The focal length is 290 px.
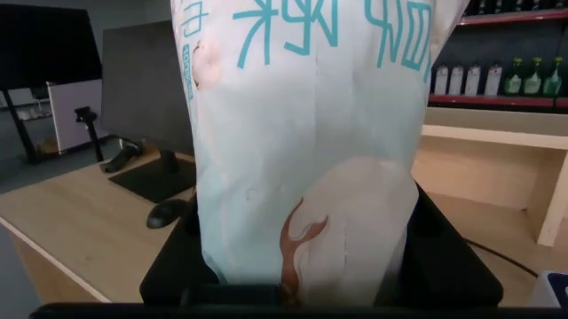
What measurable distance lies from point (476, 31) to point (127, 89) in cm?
187.7

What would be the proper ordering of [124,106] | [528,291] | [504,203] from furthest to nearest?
[124,106], [504,203], [528,291]

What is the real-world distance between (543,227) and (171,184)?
65.7 centimetres

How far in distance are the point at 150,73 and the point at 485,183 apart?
0.680m

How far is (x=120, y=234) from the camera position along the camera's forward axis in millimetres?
466

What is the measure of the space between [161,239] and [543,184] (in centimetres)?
59.6

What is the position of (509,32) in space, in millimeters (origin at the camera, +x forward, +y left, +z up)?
(1577, -1268, 712)

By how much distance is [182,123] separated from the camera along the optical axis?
53.5 cm

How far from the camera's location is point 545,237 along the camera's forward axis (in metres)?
0.409

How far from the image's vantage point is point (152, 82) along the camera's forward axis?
599 millimetres

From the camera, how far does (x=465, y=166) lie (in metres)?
0.518

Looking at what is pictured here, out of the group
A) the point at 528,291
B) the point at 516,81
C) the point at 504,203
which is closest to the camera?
the point at 528,291

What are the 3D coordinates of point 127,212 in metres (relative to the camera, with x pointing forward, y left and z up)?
(0.530, 0.280, -0.094)

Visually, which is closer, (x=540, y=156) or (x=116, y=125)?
(x=540, y=156)

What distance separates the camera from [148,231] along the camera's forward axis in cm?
47.1

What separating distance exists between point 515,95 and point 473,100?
0.617 ft

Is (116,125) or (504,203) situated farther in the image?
(116,125)

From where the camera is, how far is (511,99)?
150.8cm

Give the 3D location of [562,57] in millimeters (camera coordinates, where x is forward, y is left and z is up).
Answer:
(1497, -1475, 544)

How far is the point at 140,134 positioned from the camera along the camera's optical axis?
645mm

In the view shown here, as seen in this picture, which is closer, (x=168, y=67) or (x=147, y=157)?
(x=168, y=67)

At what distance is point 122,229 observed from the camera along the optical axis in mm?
479

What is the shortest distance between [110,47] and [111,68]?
57mm
